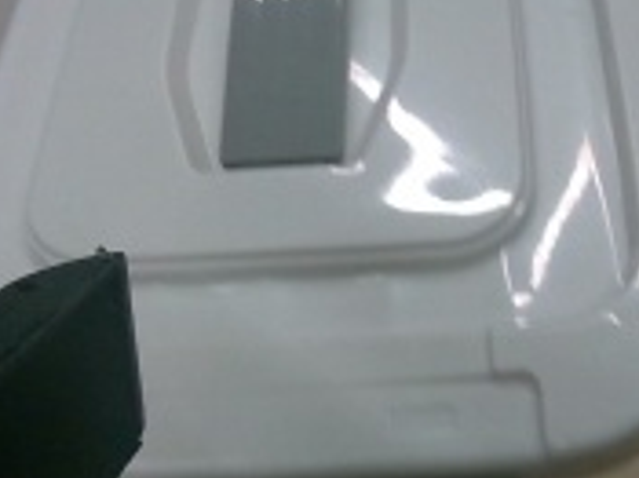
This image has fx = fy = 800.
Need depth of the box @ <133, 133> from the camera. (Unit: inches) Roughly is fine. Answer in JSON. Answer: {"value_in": 7}
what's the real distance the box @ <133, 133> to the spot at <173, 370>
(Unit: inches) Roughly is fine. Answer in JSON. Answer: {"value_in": 2}
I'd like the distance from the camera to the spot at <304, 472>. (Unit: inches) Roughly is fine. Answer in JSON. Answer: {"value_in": 5}
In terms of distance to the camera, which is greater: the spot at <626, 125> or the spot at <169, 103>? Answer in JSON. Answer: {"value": "spot at <169, 103>"}
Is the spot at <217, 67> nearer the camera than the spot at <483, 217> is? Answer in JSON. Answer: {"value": false}
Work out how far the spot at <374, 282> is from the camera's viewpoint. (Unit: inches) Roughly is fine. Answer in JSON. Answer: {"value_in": 6}
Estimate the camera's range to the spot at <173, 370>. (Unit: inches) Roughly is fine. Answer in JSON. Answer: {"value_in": 6}
